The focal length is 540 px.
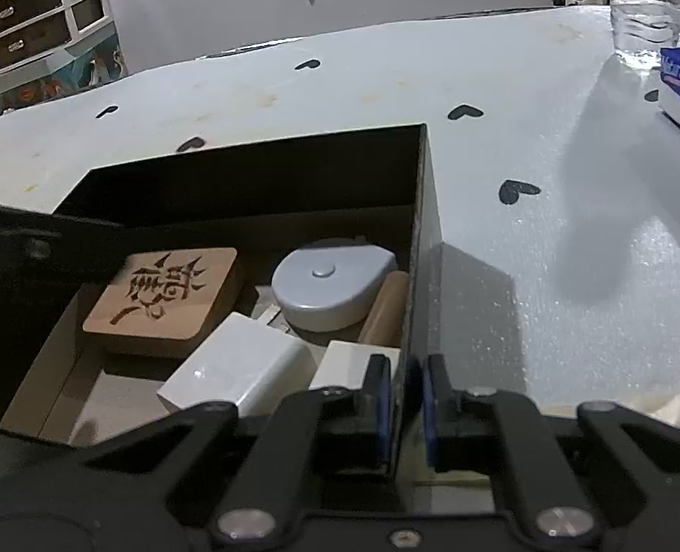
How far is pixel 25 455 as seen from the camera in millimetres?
145

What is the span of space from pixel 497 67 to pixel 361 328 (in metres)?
0.32

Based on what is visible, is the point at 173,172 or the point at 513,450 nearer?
the point at 513,450

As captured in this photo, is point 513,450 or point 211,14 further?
point 211,14

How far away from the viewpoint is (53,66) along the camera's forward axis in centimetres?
106.6

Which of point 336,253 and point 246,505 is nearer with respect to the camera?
point 246,505

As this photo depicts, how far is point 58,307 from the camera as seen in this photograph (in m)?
0.26

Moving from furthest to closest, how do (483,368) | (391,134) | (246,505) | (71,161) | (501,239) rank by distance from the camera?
(71,161) → (501,239) → (391,134) → (483,368) → (246,505)

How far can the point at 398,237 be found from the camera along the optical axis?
0.897ft

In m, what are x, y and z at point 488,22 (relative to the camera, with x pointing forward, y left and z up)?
(0.537, -0.160, 0.280)

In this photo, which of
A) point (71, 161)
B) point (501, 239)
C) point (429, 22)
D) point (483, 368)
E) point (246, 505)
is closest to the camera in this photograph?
point (246, 505)

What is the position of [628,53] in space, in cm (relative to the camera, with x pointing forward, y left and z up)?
(40.0, -25.1, 19.5)

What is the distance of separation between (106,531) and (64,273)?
102mm

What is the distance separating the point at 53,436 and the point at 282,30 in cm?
120.7

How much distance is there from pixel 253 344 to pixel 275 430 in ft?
0.45

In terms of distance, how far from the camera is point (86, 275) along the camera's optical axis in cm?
14.7

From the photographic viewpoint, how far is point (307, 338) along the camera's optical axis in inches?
9.75

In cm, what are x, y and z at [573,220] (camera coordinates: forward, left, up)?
(27.0, -12.5, 2.9)

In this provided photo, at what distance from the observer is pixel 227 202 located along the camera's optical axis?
0.29 meters

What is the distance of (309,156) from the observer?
0.26 metres

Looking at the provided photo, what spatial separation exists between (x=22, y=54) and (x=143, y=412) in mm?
1277

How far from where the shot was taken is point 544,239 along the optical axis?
266mm

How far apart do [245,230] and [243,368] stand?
0.11 meters
